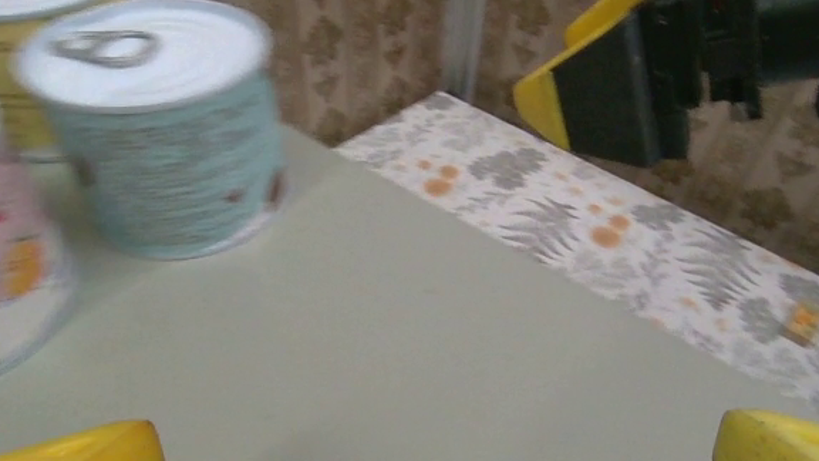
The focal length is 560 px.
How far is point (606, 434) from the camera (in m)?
0.16
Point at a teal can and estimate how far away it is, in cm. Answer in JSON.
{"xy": [167, 134], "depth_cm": 16.2}
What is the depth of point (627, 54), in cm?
20.5
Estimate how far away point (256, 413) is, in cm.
15.7
